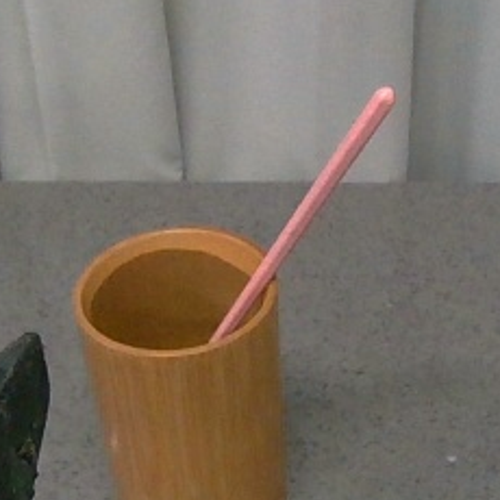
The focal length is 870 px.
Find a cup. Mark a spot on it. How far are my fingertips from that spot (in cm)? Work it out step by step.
Where the fingertips would meet: at (381, 357), depth ≈ 10.0 cm
Cup: at (190, 407), depth ≈ 32.8 cm
Ahead = object depth - fingertip depth = 32.8 - 10.0 = 22.8 cm
Right of the fingertips ≈ -5.5 cm
Down from the fingertips ≈ 7.0 cm
Straight-line distance = √(ahead² + right² + down²) = √(22.8² + (-5.5)² + 7.0²) = 24.5 cm
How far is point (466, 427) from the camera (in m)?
0.45
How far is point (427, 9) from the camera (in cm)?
61.7
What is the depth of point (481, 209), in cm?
62.2
